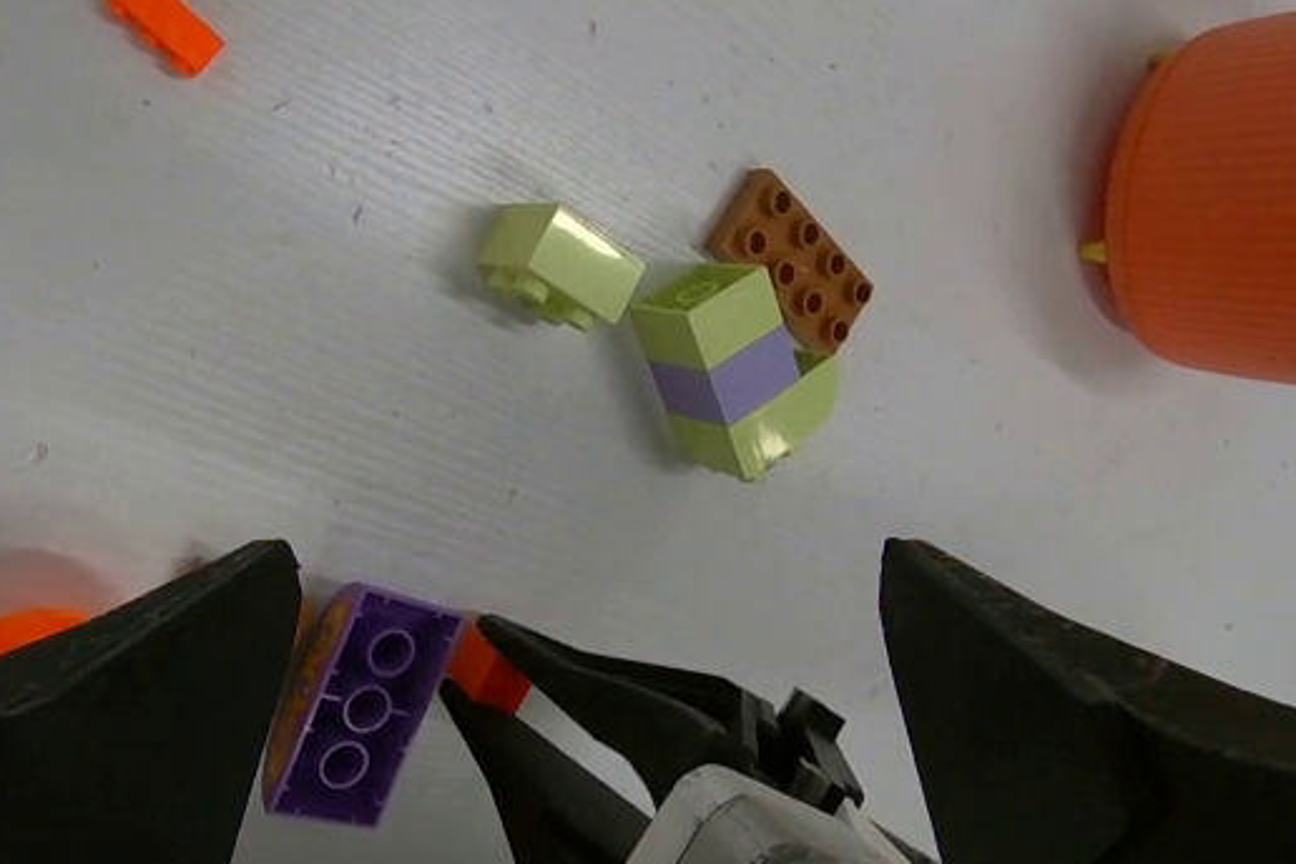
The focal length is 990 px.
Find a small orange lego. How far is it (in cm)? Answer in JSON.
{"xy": [169, 26], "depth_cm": 21.7}
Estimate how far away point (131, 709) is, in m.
0.101
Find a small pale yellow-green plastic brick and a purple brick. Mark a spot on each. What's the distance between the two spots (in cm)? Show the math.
Small pale yellow-green plastic brick: pixel (543, 257), depth ≈ 25.0 cm
Purple brick: pixel (370, 664), depth ≈ 25.6 cm
Gap across the image ≈ 11.4 cm
Depth gap = 25.6 − 25.0 = 0.6 cm
Straight-line distance = √(gap across the image² + depth gap²) = √(11.4² + 0.6²) = 11.4 cm
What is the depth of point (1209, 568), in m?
0.536
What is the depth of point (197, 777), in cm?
11.6
